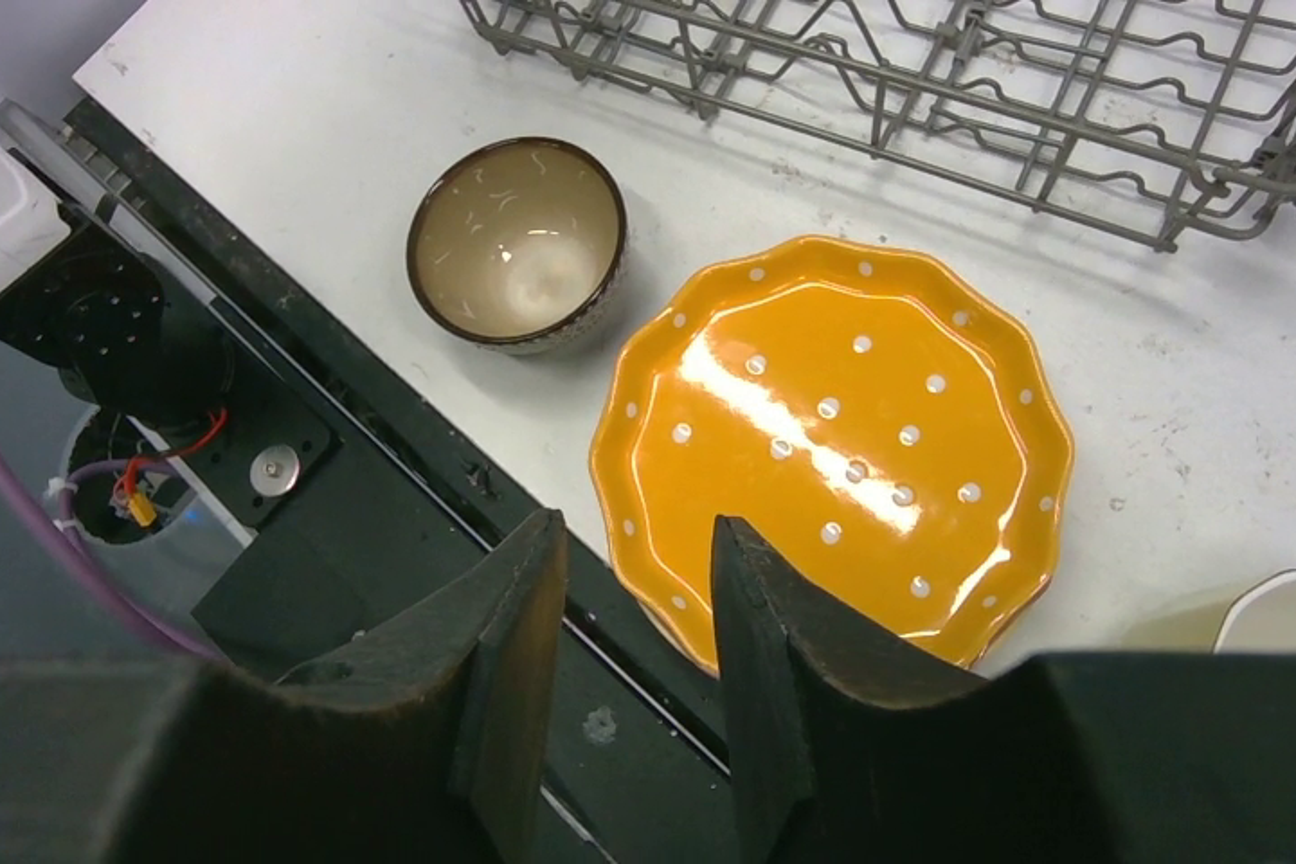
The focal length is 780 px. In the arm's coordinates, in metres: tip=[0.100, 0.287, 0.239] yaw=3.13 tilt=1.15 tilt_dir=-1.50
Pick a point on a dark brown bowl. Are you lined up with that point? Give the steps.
Dark brown bowl: pixel (515, 234)
Where the gripper would land, going straight down: (737, 598)
Error right in the picture ≈ -0.115 m
Error up in the picture ≈ 0.197 m
Picture right, in the arm's axes = (cos(yaw), sin(yaw)) = (cos(3.13), sin(3.13)) = (-1.000, 0.012)
Picture up, in the arm's axes = (-sin(yaw), cos(yaw)) = (-0.012, -1.000)
Move = error right × picture right + error up × picture up = -0.115 × (-1.000, 0.012) + 0.197 × (-0.012, -1.000) = (0.113, -0.198) m
New position = tip + move = (0.100, 0.287) + (0.113, -0.198) = (0.213, 0.089) m
Length of the move = √(0.113² + (-0.198)²) = 0.228 m
Lined up (within 0.02 m)? 0.228 ≥ 0.02, so no
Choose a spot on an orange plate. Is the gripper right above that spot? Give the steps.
Orange plate: pixel (828, 409)
Where the gripper would land, going straight down: (737, 598)
Error right in the picture ≈ 0.046 m
Error up in the picture ≈ 0.079 m
Picture right, in the arm's axes = (cos(yaw), sin(yaw)) = (cos(3.13), sin(3.13)) = (-1.000, 0.012)
Picture up, in the arm's axes = (-sin(yaw), cos(yaw)) = (-0.012, -1.000)
Move = error right × picture right + error up × picture up = 0.046 × (-1.000, 0.012) + 0.079 × (-0.012, -1.000) = (-0.047, -0.078) m
New position = tip + move = (0.100, 0.287) + (-0.047, -0.078) = (0.053, 0.209) m
Length of the move = √((-0.047)² + (-0.078)²) = 0.091 m
Lined up (within 0.02 m)? 0.091 ≥ 0.02, so no
